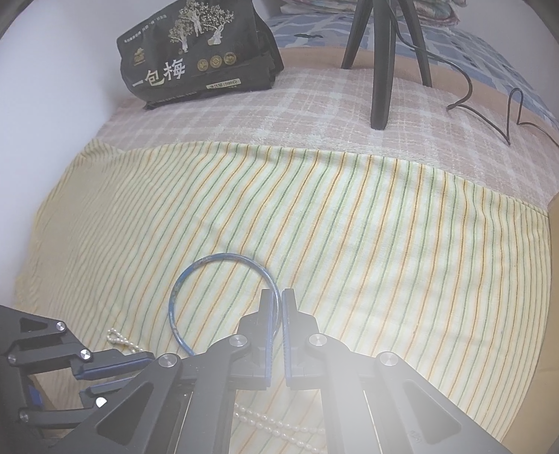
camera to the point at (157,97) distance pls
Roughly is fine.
267 mm.
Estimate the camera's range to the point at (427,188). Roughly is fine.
127 mm.
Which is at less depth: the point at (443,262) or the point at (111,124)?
The point at (443,262).
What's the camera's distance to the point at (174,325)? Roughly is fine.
121 mm.
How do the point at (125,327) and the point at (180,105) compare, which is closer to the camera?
The point at (125,327).
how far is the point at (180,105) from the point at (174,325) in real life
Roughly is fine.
278 mm.
